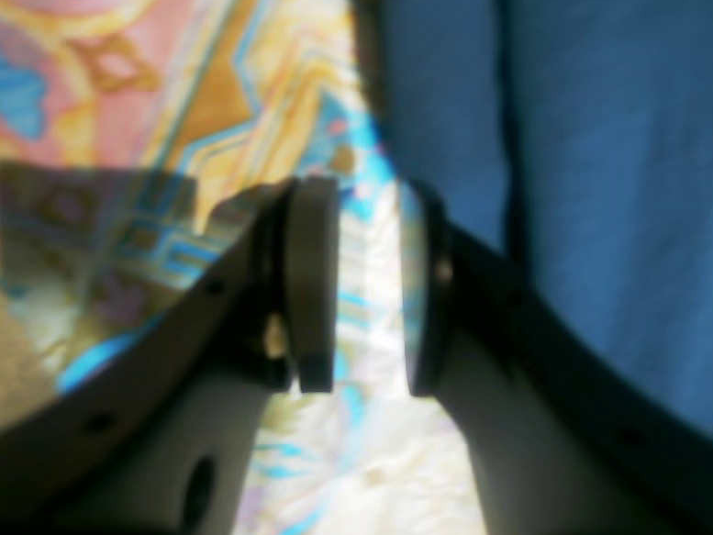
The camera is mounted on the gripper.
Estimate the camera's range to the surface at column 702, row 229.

0.149 metres

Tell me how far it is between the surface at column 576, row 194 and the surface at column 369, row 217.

0.057 metres

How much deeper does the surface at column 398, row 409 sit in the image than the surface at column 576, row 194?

0.023 metres

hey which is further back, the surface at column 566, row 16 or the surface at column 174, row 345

the surface at column 566, row 16

